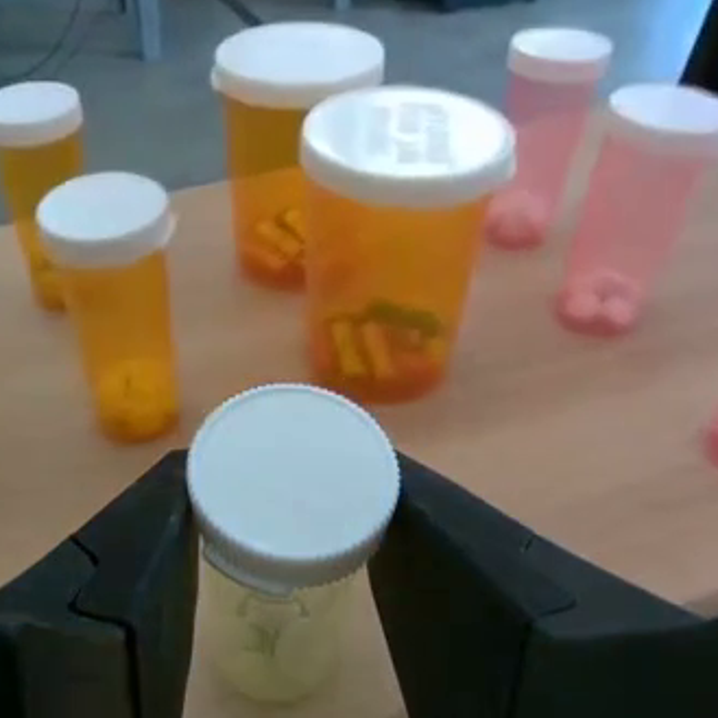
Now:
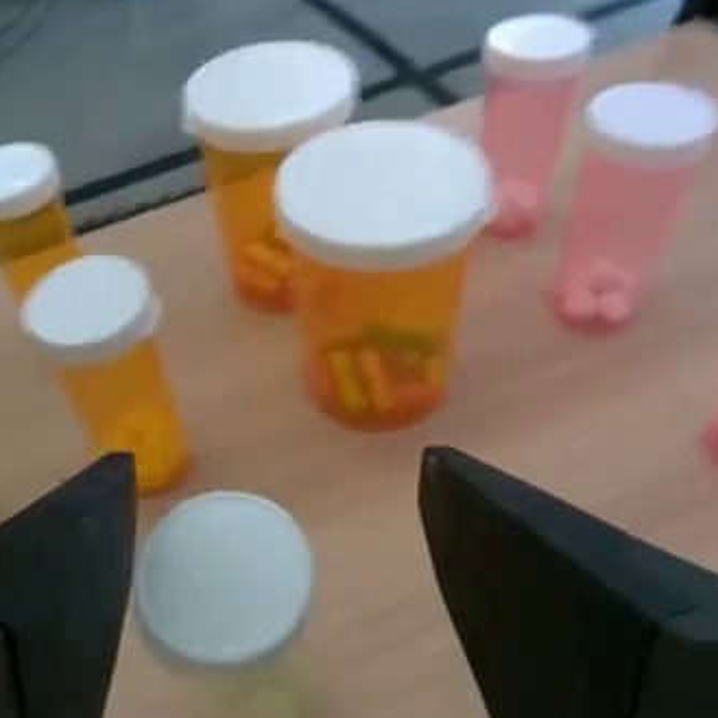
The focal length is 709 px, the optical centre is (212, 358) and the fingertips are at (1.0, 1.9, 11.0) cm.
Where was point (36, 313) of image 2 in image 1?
[46, 209]
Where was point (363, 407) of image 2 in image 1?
[362, 375]
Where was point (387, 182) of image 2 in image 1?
[413, 131]
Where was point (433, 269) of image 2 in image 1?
[453, 214]
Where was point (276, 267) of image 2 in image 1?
[283, 247]
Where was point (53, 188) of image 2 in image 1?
[75, 127]
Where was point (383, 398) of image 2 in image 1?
[383, 365]
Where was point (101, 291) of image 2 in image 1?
[117, 196]
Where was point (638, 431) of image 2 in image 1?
[639, 427]
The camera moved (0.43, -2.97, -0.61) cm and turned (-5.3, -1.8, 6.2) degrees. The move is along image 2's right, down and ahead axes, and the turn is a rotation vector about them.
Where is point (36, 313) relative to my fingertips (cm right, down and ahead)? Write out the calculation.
Match in image 1: (46, 209)
Lens distortion: small
With the camera's turn undone = (46, 209) rotated by (5.3, 1.8, -6.2) degrees = (47, 159)
Disparity in y = 159 - 313 = -154 px
Pixels from centre = 159 - 358 = -199 px
Depth = (focal length · move down - pixels from centre · move ahead) / disparity = (709 · (-2.97) - (-199) · (-0.61)) / (-154) = (-2105.73 - 121.39) / (-154) = -2227.12 / (-154) = 14.5 cm
Right of the camera = (x - centre x) · depth / focal length = (36 - 212) · 14.5 / 709 = -3.6 cm
Down from the camera = (y - centre y) · depth / focal length = (313 - 358) · 14.5 / 709 = -0.9 cm
From the fingertips = (right, down, depth) - fingertips = (-3.6, -0.9, 14.5) - (1.0, 1.9, 11.0) = (-4.6, -2.8, 3.5) cm
Between the fingers? no
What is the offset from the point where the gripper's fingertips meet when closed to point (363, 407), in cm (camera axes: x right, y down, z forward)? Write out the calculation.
Match in image 1: (362, 375)
Lens distortion: small
With the camera's turn undone = (362, 375) rotated by (5.3, 1.8, -6.2) degrees = (383, 292)
Disparity in y = 292 - 407 = -115 px
Pixels from centre = 292 - 358 = -66 px
Depth = (focal length · move down - pixels from centre · move ahead) / disparity = (709 · (-2.97) - (-66) · (-0.61)) / (-115) = (-2105.73 - 40.26) / (-115) = -2145.99 / (-115) = 18.7 cm
Right of the camera = (x - centre x) · depth / focal length = (363 - 212) · 18.7 / 709 = 4.0 cm
Down from the camera = (y - centre y) · depth / focal length = (407 - 358) · 18.7 / 709 = 1.3 cm
From the fingertips = (right, down, depth) - fingertips = (4.0, 1.3, 18.7) - (1.0, 1.9, 11.0) = (3.0, -0.6, 7.7) cm
Between the fingers? no
